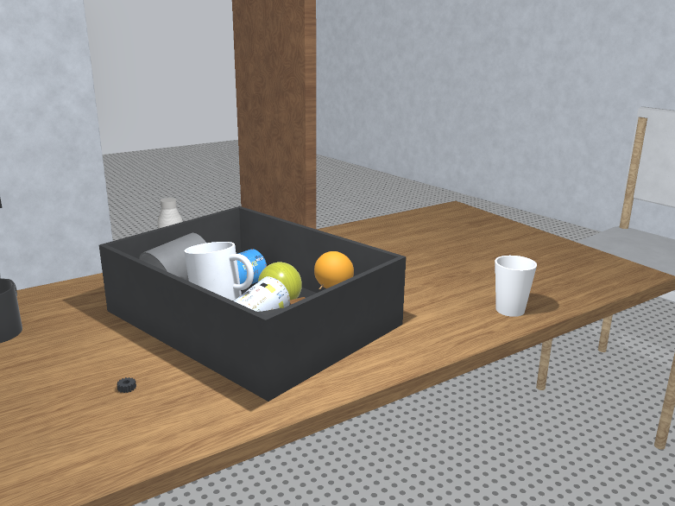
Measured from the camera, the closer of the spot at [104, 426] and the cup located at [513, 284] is the spot at [104, 426].
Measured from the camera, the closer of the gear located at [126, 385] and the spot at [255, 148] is the gear located at [126, 385].
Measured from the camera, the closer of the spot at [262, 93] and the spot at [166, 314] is the spot at [166, 314].
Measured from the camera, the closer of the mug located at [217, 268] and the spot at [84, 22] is the mug located at [217, 268].
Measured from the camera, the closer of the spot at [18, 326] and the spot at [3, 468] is the spot at [3, 468].
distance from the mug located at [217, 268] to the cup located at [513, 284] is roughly 481mm
